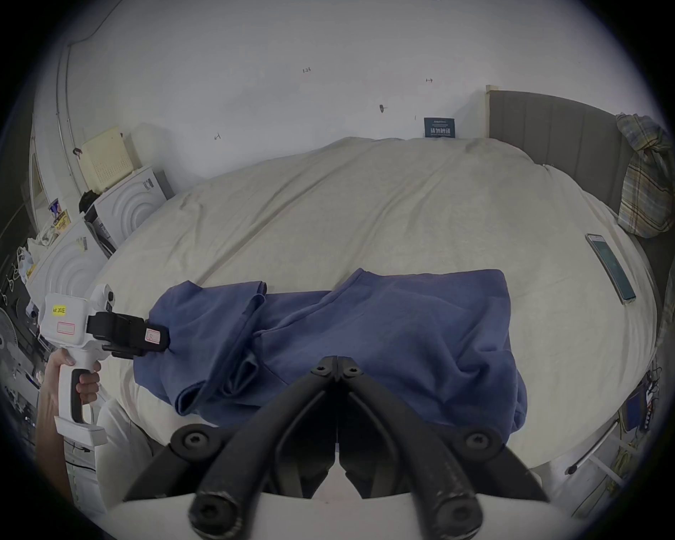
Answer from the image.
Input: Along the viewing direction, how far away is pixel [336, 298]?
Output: Somewhere near 20.8 cm.
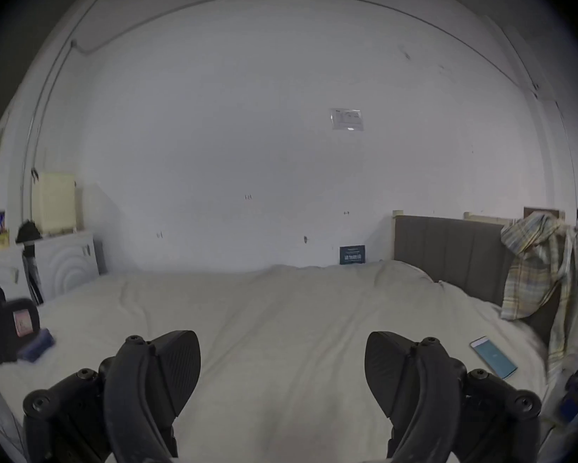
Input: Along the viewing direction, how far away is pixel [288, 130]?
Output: Somewhere near 117.2 cm.
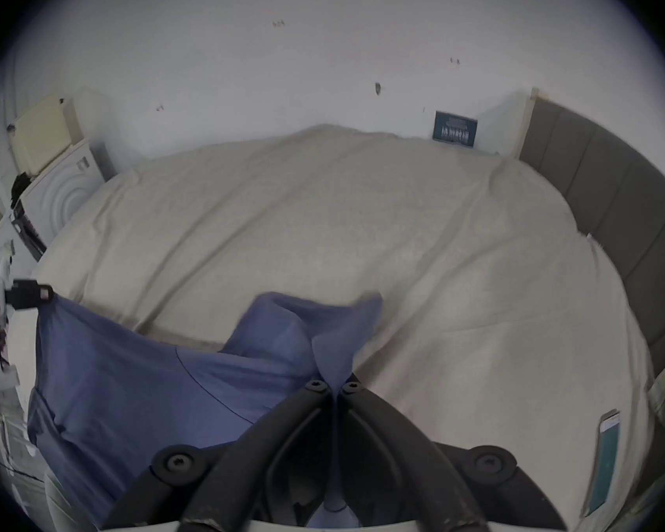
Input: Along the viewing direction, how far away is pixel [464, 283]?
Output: Somewhere near 25.2 cm.
